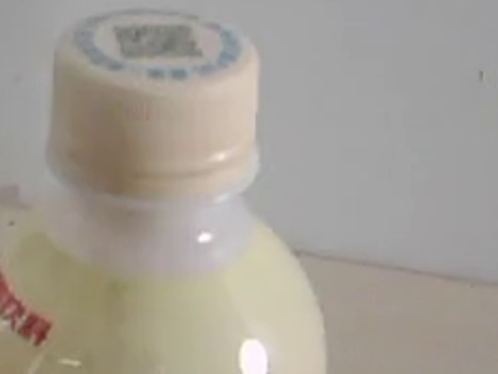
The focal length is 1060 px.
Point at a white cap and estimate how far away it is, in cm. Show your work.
Location: (153, 89)
Endpoints: (51, 101), (255, 106)
Span in pixels = √((255 − 51)² + (106 − 101)²) = 204 px
Physical span ≈ 2.8 cm
Distance = focal length × physical span / span in pixels = 1060 × 2.8 / 204 = 14.5 cm
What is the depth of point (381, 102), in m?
0.452
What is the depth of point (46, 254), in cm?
16.0
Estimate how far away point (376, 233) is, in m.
0.491
